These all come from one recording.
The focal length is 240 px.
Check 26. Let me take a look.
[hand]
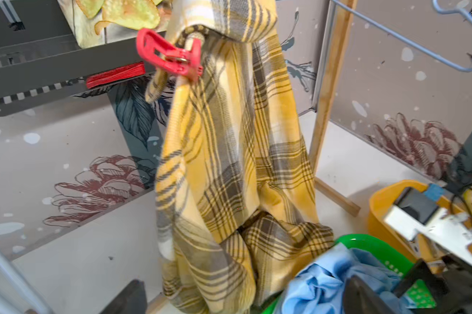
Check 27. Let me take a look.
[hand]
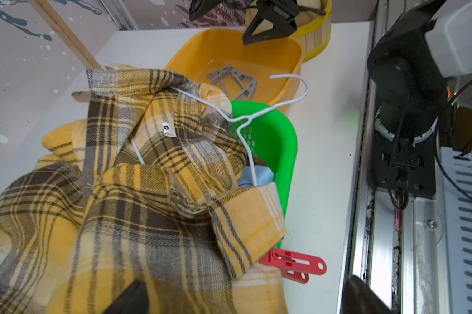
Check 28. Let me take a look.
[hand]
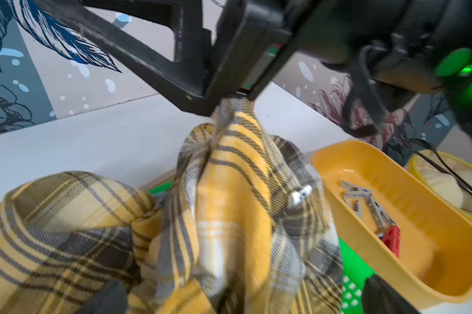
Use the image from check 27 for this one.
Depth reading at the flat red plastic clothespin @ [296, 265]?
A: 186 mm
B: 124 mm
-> A
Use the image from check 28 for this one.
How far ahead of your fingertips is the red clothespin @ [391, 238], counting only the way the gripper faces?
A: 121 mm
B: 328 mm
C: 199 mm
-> C
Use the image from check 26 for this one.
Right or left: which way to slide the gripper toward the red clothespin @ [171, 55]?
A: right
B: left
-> B
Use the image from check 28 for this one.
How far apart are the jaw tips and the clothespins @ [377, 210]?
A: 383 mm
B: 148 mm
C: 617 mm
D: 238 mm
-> A
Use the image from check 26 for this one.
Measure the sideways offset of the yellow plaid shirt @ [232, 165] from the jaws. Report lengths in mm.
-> Left by 8 mm
